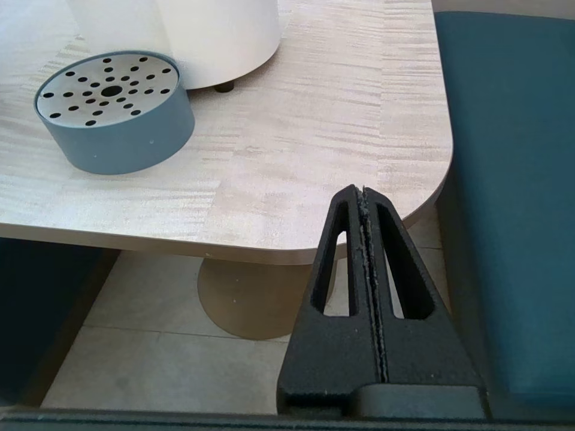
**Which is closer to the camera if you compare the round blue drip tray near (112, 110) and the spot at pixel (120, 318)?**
The round blue drip tray near (112, 110)

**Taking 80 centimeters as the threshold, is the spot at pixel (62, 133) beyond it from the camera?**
No

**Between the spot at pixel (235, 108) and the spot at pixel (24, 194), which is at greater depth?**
The spot at pixel (235, 108)

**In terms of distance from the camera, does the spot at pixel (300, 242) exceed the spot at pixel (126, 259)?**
No

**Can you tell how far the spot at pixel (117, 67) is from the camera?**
~37.1 centimeters

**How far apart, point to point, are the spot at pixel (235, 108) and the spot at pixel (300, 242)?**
~18.1 centimeters

